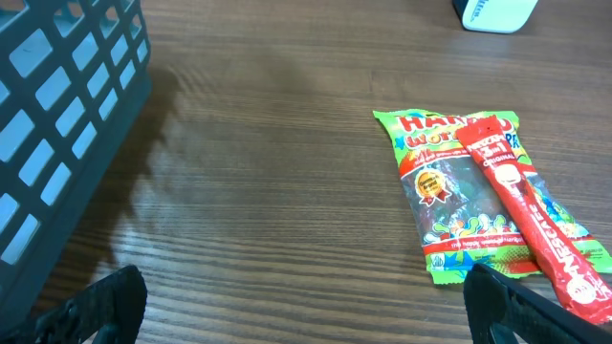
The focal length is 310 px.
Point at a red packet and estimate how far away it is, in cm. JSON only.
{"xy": [583, 291], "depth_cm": 19.3}
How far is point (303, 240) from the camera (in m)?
0.24
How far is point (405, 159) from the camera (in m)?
0.27
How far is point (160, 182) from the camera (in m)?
0.26
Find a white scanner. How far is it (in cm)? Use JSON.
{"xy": [491, 15], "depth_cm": 41.1}
